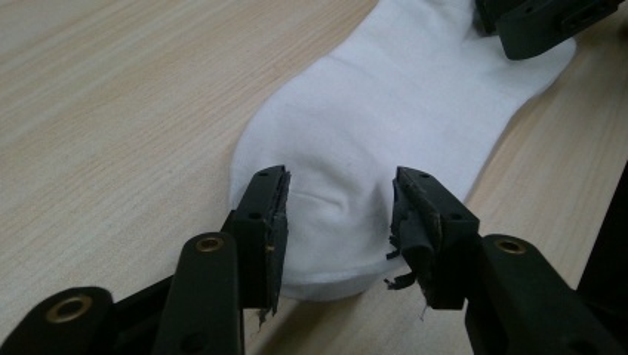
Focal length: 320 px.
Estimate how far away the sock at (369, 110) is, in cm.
12.5
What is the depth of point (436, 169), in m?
0.119
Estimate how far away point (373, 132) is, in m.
0.120
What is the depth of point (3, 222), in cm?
10.3
